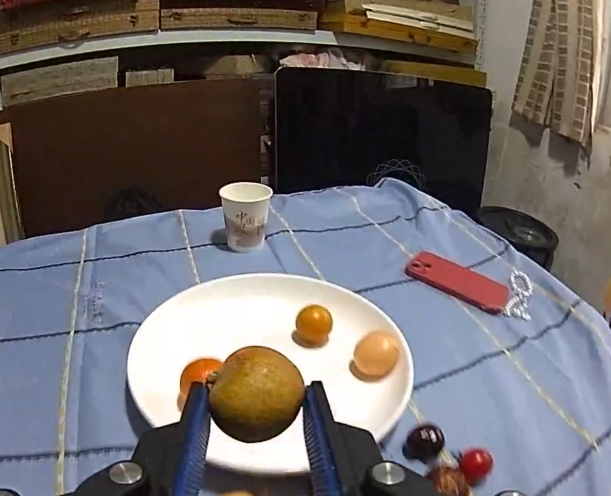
**Which has the larger distance to the camera, point column 107, row 348 or point column 436, row 95?**
Point column 436, row 95.

**So which is further, point column 232, row 90 or point column 375, row 480?**
Point column 232, row 90.

**What's the range from the camera to point column 258, row 158? Roughly is fine.**
5 feet.

**At what distance from the camera does point column 51, row 433 appear? Roughly is fine.**
1 foot.

